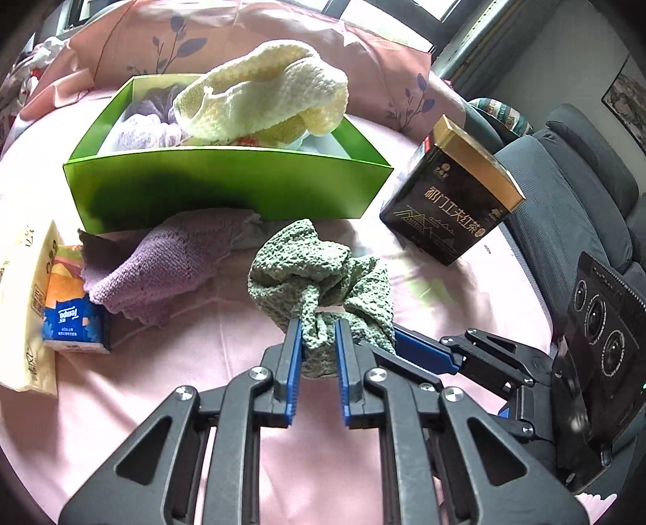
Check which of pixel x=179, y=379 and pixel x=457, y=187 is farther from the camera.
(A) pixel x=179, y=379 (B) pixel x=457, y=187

(B)

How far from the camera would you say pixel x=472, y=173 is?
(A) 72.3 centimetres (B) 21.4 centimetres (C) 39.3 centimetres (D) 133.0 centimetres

(B)

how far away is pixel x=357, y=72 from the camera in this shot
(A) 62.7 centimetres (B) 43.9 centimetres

(B)

